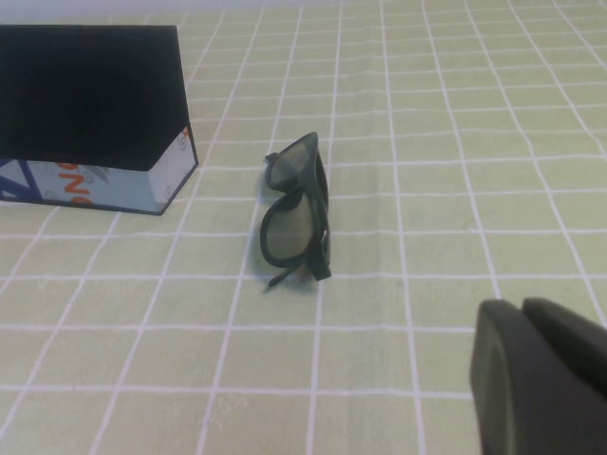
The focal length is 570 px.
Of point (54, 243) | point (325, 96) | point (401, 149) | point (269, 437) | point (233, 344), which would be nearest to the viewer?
point (269, 437)

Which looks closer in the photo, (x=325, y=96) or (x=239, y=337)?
(x=239, y=337)

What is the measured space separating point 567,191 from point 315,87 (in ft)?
0.78

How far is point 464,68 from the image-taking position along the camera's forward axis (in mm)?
545

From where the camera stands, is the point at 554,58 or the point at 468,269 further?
the point at 554,58

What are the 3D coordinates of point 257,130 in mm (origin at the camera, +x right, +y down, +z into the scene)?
(-31, -86, 471)

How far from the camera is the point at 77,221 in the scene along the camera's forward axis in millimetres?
386

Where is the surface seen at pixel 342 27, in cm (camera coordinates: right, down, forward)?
(5.2, -22.9, 63.5)

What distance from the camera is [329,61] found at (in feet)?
1.86

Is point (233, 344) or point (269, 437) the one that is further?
point (233, 344)

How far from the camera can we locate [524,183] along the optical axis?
400 mm

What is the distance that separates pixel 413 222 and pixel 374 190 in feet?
0.14

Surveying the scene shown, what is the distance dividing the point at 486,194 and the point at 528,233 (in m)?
0.04

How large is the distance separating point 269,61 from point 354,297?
33.3 cm

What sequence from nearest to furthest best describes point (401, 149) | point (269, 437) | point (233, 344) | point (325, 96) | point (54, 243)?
point (269, 437), point (233, 344), point (54, 243), point (401, 149), point (325, 96)

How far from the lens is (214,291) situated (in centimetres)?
33.0

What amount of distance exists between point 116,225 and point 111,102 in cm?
9.0

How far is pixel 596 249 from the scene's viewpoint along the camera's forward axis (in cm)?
34.6

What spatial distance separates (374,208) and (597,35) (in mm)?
387

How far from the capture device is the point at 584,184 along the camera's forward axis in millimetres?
397

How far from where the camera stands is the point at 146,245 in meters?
0.36

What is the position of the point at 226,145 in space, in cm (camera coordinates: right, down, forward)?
(-5.5, -7.0, 45.4)

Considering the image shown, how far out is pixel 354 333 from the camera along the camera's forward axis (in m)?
0.30
